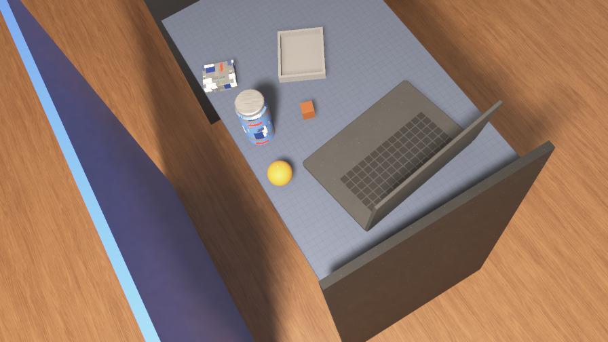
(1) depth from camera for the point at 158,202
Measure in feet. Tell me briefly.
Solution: The camera is 5.6 feet from the point at 158,202.
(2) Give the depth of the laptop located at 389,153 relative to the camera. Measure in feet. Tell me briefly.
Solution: The camera is 4.5 feet from the laptop located at 389,153.
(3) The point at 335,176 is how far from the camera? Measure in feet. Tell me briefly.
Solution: I'd estimate 4.4 feet.
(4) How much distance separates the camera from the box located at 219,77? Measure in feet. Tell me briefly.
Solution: The box located at 219,77 sits about 4.9 feet away.
